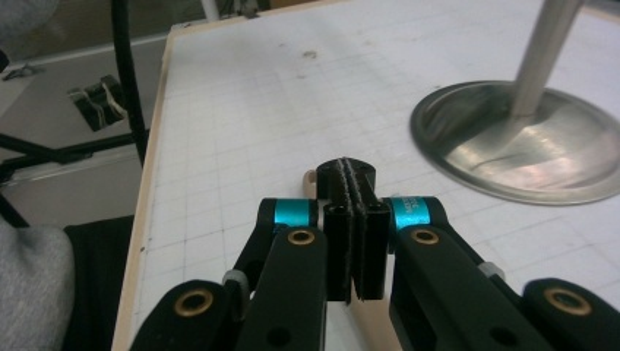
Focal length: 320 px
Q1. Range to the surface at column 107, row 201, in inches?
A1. ~47 inches

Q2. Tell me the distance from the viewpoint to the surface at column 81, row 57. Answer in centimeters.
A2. ~242 centimeters

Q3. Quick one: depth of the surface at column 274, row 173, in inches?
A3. ~9 inches

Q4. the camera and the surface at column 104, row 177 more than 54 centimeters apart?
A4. Yes

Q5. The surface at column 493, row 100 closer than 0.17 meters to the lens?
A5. No

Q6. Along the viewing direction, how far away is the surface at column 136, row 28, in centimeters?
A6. ~254 centimeters

